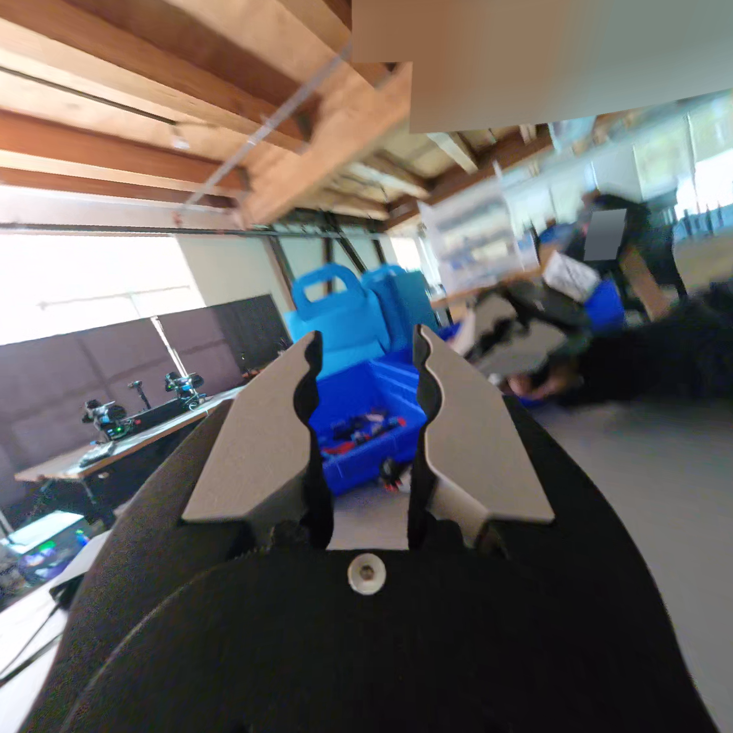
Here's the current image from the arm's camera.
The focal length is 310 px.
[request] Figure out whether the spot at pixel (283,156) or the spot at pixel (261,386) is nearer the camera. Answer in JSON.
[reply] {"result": "spot at pixel (261,386)"}
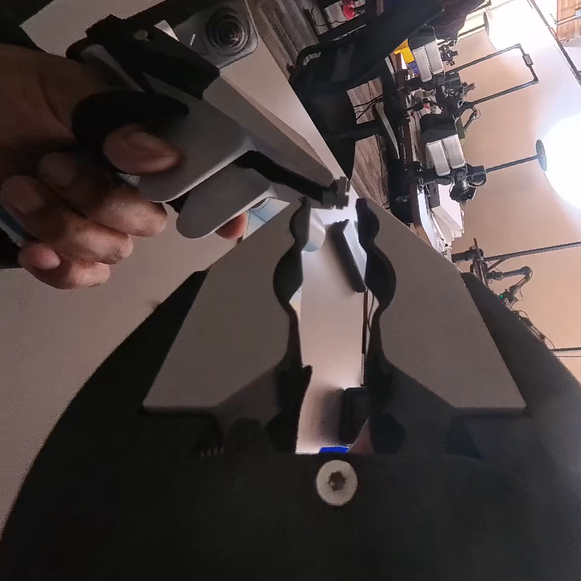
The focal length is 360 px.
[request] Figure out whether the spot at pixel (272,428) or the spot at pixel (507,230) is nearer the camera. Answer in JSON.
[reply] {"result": "spot at pixel (272,428)"}
